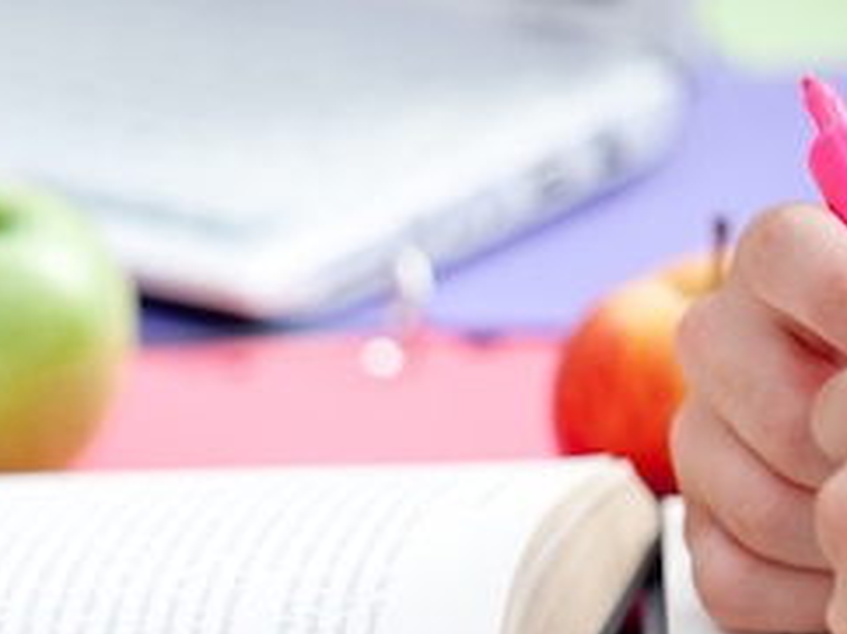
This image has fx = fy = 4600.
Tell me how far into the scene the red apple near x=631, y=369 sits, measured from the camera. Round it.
41 in
